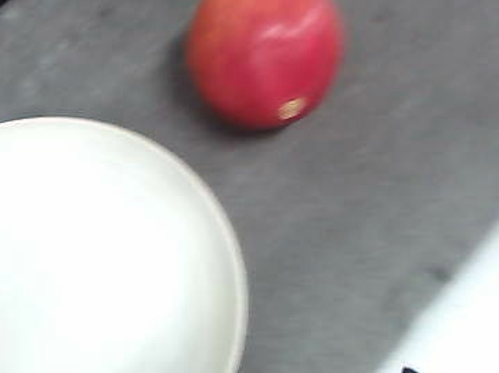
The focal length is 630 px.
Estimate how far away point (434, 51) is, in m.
0.376
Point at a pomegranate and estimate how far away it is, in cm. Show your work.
Pixel: (264, 44)
Opposite edges: (192, 82), (338, 9)
Apparent size = √((338 - 192)² + (82 - 9)²) = 163 px
Real size ≈ 8.2 cm
Distance = focal length · real size / apparent size = 630 · 8.2 / 163 = 31.7 cm
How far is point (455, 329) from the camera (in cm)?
32.3
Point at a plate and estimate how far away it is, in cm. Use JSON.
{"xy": [36, 315], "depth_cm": 32.5}
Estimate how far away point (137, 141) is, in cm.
33.3
